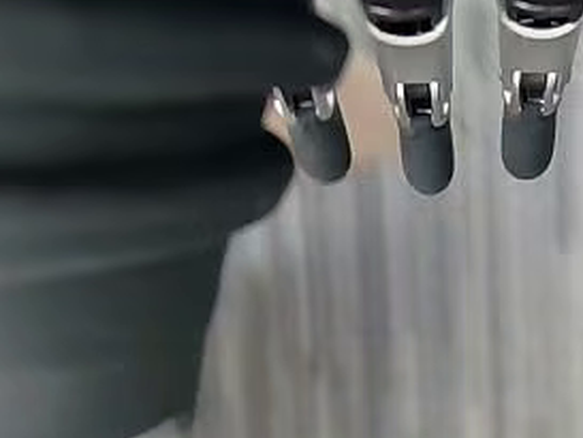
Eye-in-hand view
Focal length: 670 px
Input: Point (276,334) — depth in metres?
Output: 0.778
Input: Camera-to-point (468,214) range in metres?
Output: 0.659
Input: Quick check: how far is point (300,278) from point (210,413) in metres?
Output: 0.212
